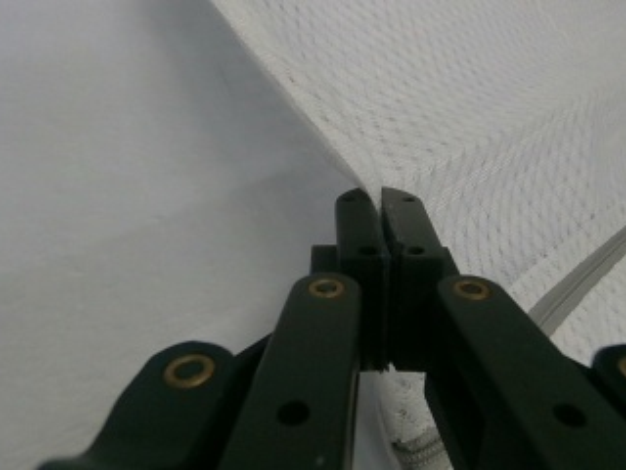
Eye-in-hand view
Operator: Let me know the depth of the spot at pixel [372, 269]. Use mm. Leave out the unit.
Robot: 82
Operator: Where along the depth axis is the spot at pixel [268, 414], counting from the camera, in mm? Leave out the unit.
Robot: 51
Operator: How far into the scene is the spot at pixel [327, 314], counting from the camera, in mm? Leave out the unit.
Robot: 69
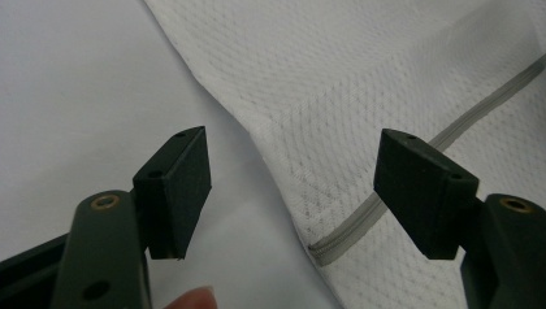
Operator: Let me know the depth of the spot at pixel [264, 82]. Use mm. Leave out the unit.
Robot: 167
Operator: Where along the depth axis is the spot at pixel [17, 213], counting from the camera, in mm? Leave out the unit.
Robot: 112
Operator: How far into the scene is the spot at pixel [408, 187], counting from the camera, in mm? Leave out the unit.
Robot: 89
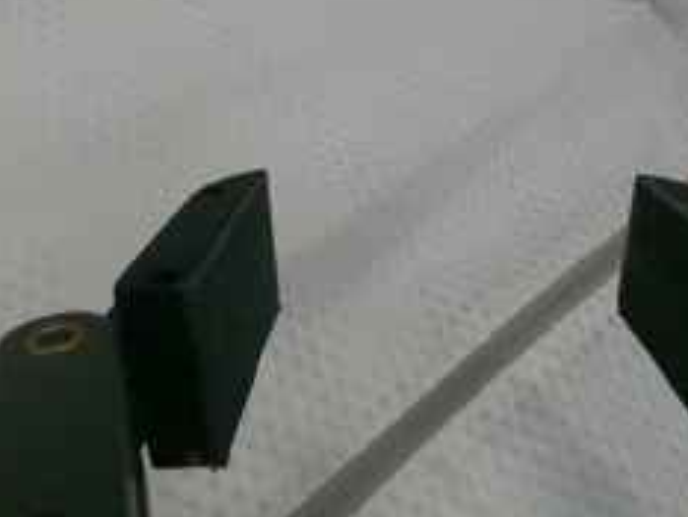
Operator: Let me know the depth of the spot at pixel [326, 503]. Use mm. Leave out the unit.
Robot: 172
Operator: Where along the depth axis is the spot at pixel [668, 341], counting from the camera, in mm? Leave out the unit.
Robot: 95
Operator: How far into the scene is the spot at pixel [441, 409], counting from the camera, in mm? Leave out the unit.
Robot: 187
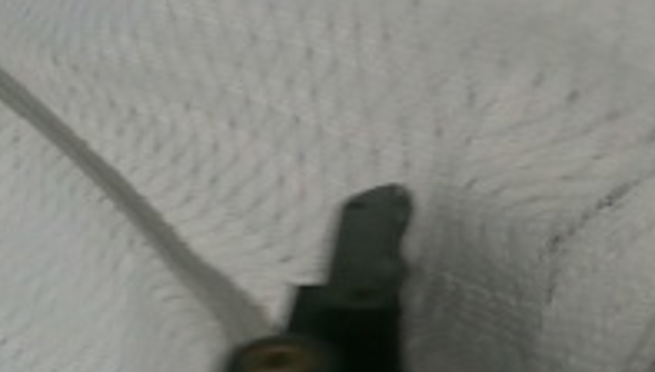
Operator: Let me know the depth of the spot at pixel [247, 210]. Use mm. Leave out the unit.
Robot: 153
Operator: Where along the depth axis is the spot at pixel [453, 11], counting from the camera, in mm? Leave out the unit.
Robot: 140
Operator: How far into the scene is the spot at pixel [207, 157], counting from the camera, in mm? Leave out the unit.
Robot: 168
